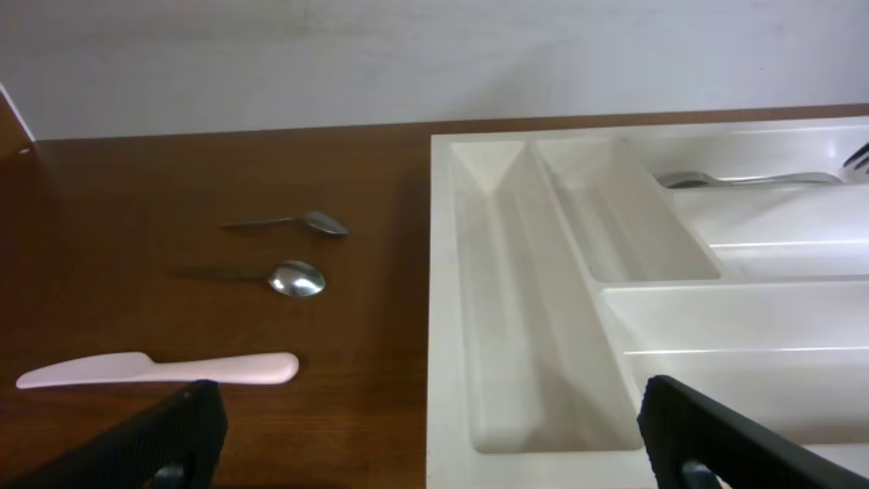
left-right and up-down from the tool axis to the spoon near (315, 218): 10.8 cm left, 8.0 cm down.
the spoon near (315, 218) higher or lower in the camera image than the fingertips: Higher.
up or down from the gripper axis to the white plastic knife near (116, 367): Down.
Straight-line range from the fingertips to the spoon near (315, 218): 32.5 cm.
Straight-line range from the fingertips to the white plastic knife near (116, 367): 27.8 cm.
